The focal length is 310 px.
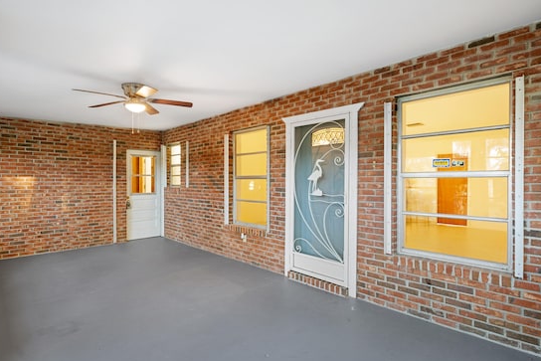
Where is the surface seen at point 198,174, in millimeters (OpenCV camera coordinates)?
(-1569, -130, 6757)

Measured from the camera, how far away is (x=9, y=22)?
250 cm

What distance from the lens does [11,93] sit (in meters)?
4.47

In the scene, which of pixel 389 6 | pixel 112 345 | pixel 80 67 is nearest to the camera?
pixel 389 6

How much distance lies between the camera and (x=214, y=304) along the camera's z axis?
3700 millimetres

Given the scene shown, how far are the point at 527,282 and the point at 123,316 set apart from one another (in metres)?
3.91

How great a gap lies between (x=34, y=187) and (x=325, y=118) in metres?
6.05

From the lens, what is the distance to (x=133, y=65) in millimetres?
3428

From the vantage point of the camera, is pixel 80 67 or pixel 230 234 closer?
pixel 80 67

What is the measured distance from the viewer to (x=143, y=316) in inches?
132

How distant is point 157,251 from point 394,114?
17.3 feet

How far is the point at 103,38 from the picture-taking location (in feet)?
9.20

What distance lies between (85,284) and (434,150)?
5.16m

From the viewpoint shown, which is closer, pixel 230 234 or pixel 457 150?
pixel 457 150

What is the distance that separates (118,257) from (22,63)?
3.85 m

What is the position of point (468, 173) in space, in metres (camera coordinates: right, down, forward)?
(1.95, -0.07, 3.04)

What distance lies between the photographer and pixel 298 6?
2.33 metres

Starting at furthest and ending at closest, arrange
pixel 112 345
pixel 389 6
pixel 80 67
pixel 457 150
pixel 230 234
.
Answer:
pixel 230 234, pixel 457 150, pixel 80 67, pixel 112 345, pixel 389 6

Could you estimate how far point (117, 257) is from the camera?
6016 mm

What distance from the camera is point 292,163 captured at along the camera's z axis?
4693 millimetres

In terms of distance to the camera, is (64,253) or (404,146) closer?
(404,146)

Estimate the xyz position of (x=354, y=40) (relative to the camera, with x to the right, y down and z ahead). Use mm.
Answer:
(788, -1314, 2895)

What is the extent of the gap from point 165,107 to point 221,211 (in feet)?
7.13
